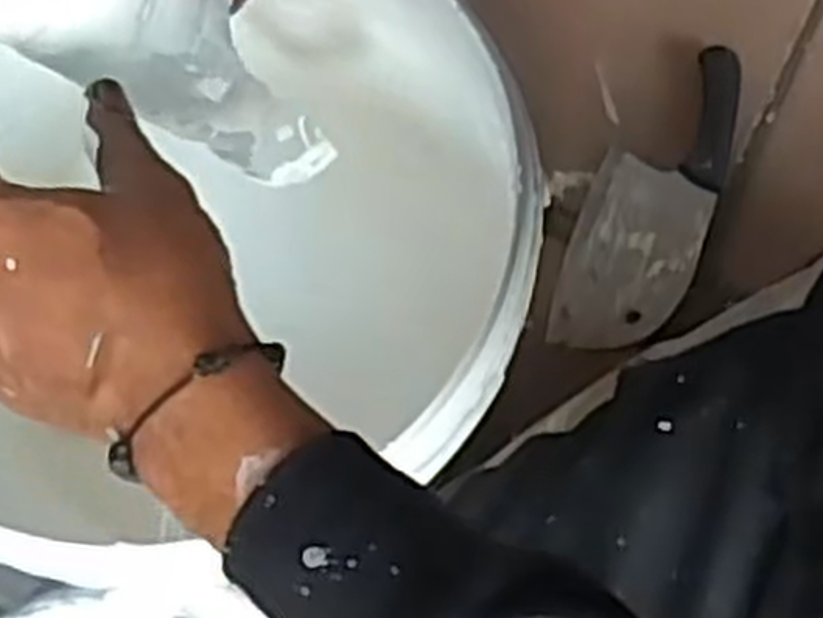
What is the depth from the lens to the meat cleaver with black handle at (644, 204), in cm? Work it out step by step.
Edge pixels: (709, 46), (606, 352)
Physical size across the line of sight: about 23.0 cm
Size in pixels = sqrt((709 - 606)^2 + (352 - 46)^2) = 323 px
Focal length: about 1230 px
Distance = focal length * physical size / size in pixels = 1230 * 23.0 / 323 = 87.6 cm
